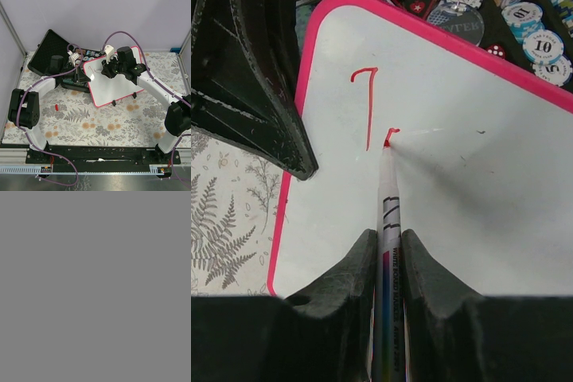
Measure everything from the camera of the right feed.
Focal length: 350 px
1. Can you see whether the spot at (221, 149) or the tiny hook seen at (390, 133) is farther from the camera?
The spot at (221, 149).
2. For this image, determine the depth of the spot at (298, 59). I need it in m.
0.197 m.
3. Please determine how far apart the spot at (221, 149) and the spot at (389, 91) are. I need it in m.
0.288 m.
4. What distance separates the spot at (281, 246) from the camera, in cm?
27.4 cm.
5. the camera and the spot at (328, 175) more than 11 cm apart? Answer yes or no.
Yes.
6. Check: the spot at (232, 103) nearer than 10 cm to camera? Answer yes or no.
No.
